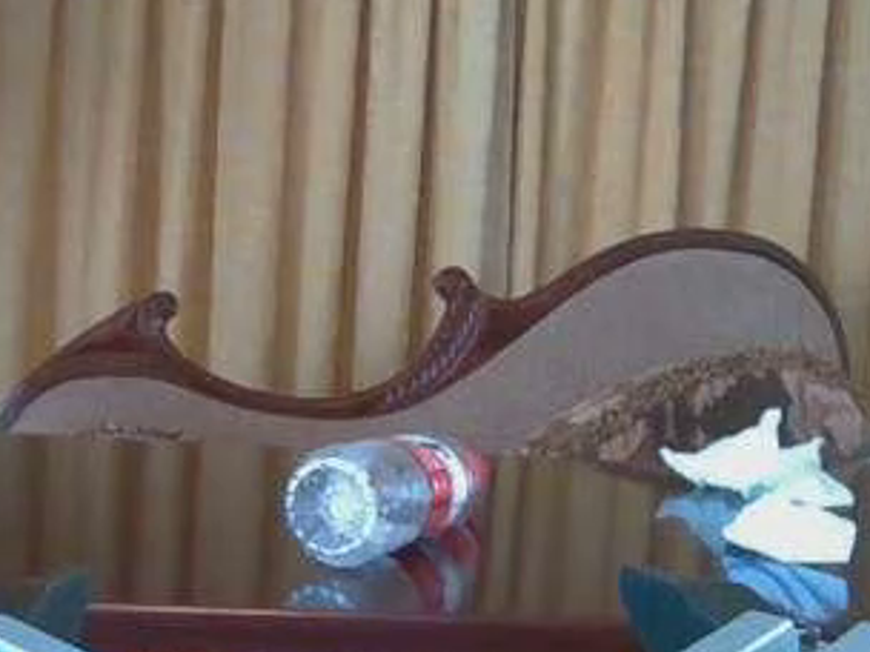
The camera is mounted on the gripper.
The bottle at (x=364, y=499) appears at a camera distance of 574 millimeters.
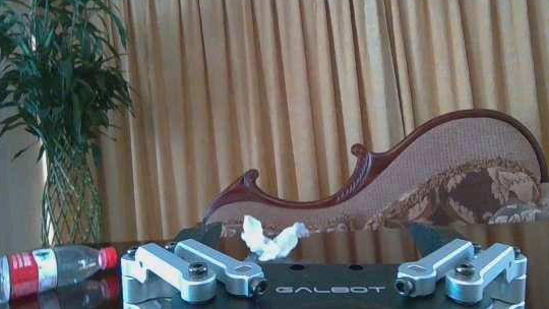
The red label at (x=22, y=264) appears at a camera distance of 551 millimeters.
